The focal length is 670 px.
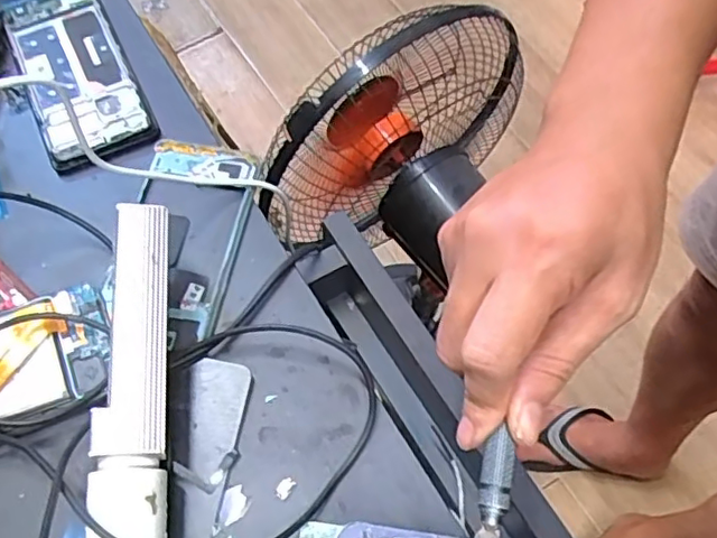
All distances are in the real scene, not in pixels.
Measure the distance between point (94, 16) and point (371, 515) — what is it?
399 mm

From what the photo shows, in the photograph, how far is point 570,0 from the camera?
60.68 inches

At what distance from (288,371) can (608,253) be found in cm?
18.7

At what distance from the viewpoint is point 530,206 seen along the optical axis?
261mm

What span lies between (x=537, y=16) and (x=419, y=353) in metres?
1.316

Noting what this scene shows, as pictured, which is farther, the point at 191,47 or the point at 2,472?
the point at 191,47

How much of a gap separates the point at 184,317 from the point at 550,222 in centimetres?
22.2

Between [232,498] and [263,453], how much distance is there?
0.093 feet

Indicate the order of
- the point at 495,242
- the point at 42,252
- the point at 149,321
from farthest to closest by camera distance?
the point at 42,252, the point at 149,321, the point at 495,242

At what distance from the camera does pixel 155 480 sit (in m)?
0.305

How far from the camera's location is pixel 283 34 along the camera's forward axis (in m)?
1.491

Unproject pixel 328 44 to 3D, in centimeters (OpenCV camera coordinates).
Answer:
(-6.9, -50.9, 153.5)

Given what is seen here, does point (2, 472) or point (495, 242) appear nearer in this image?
point (495, 242)

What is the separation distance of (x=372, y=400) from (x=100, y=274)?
0.181 meters

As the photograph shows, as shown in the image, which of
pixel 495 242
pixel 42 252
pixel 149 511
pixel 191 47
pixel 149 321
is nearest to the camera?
pixel 495 242

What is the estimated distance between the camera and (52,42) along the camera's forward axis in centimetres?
47.7

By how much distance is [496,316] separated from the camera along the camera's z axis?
9.95 inches

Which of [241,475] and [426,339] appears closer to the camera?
[241,475]

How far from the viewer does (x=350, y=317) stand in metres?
0.459

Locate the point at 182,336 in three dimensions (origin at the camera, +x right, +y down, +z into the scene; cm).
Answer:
(-10.3, 3.9, 38.0)

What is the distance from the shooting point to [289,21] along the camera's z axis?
1.507 metres

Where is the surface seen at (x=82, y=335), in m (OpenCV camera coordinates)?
(-0.157, 0.038, 0.368)

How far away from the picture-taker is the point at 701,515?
803 millimetres
